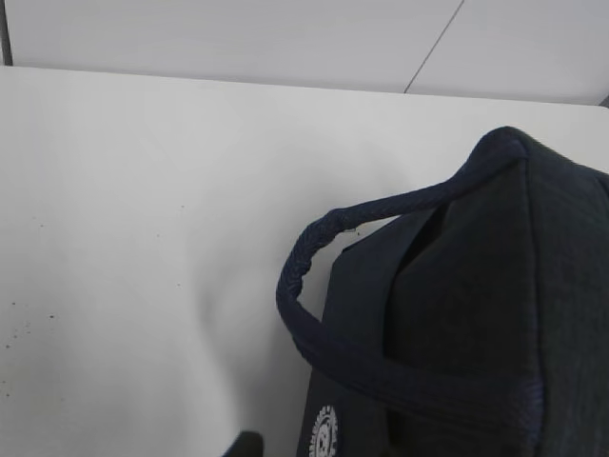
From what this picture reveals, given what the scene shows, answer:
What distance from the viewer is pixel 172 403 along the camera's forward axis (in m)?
0.28

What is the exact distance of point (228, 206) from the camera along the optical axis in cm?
35.4

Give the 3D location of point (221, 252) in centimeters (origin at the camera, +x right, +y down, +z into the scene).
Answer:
(-6.2, 2.7, 33.6)

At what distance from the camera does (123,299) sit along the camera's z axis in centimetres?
30.0

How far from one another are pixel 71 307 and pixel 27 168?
10.2 cm

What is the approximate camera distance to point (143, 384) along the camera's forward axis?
0.932 feet

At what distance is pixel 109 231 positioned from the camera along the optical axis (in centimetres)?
31.5

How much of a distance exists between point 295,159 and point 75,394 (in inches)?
9.04

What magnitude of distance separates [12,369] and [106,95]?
0.20 m

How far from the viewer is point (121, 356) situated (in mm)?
286

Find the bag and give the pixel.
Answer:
(476, 315)

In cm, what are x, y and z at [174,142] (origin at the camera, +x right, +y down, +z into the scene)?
(-10.2, -5.6, 36.1)

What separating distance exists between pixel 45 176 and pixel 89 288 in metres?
0.08

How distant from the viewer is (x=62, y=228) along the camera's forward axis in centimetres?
30.6

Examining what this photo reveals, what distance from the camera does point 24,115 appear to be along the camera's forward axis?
1.079 feet
